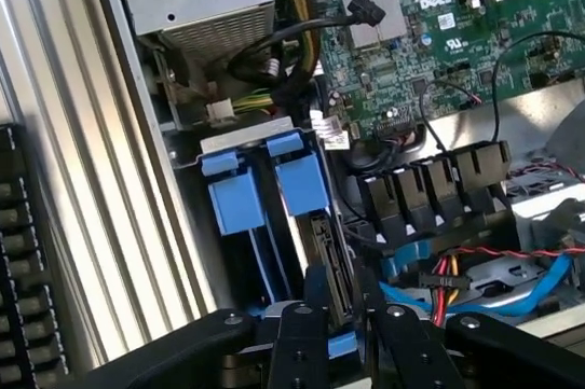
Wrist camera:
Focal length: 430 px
[INFO] the blue carrier bracket at (298, 166) grip opening: 2.2 cm
